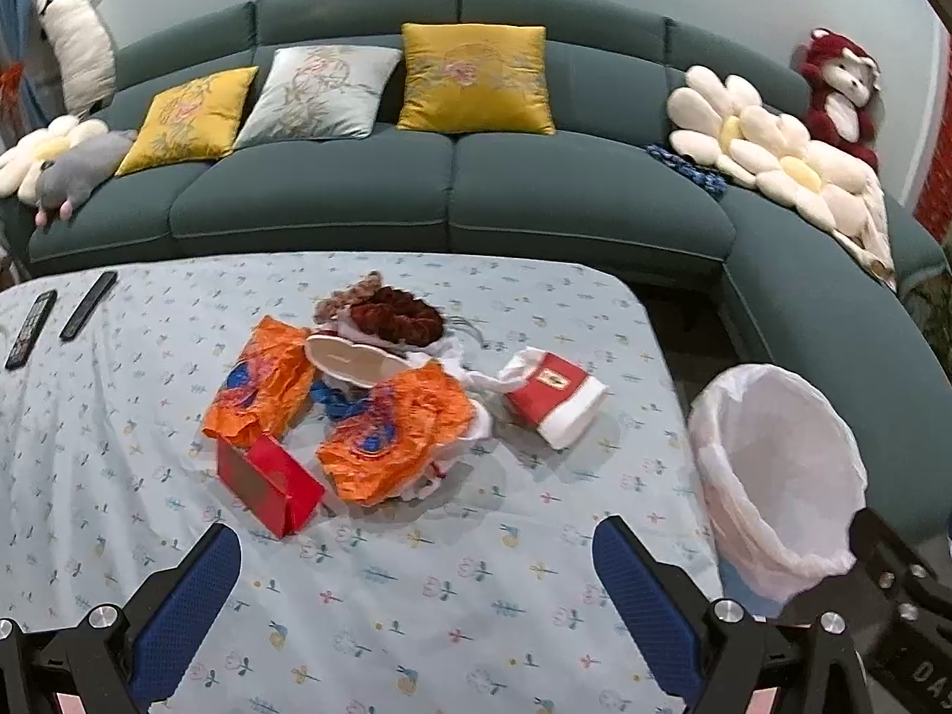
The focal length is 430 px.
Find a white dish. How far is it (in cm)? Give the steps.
Pixel: (350, 359)
Edge pixels: (304, 346), (394, 376)
Apparent size = √((394 - 304)² + (376 - 346)²) = 95 px
True size ≈ 8.1 cm
Distance from the camera = focal length · true size / apparent size = 430 · 8.1 / 95 = 36.7 cm
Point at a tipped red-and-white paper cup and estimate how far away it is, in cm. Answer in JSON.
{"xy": [554, 390], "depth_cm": 37.2}
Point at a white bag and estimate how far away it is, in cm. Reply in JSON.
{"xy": [773, 472], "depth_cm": 42.8}
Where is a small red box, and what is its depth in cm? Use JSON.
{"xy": [271, 485], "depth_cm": 30.1}
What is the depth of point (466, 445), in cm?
32.5
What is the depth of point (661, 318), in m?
1.135
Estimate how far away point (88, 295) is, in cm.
54.9
